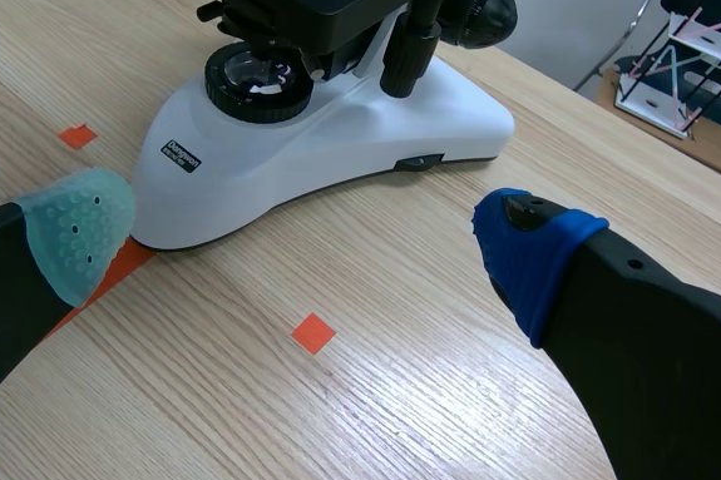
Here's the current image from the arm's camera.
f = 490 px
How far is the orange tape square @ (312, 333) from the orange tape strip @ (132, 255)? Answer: About 0.12 m apart.
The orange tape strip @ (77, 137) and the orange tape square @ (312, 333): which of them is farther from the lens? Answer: The orange tape strip.
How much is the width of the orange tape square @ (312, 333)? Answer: 0.02 m or so.
